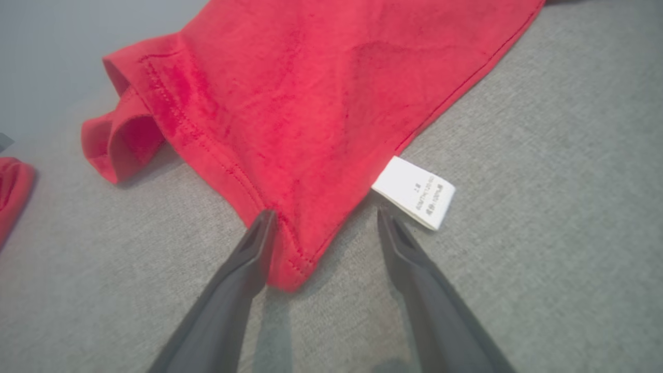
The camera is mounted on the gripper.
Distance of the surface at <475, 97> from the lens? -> about 14 cm
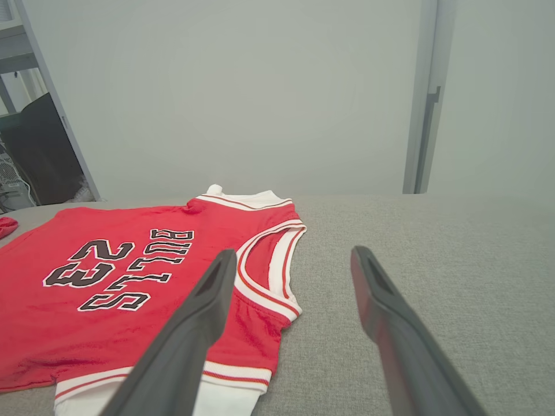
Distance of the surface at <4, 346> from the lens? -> about 25 cm
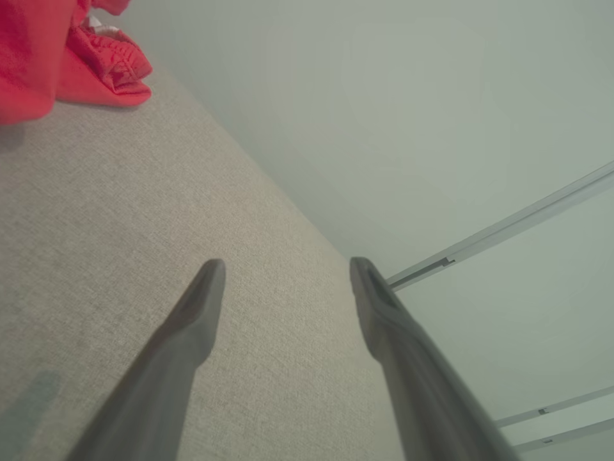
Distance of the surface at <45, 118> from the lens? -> about 18 cm
